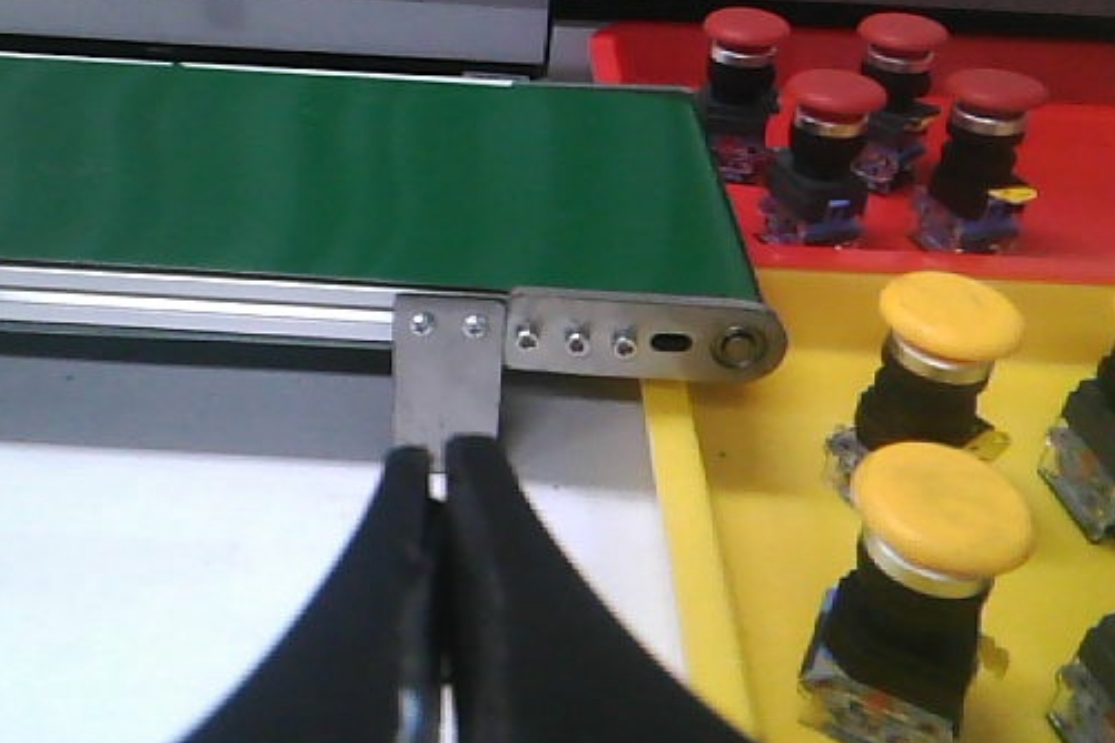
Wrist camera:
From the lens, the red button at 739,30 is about 48.8 cm away.
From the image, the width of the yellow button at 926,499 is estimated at 3.5 cm.
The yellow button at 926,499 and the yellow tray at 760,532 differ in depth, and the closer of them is the yellow button.
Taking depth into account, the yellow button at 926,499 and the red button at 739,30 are 28.7 cm apart.
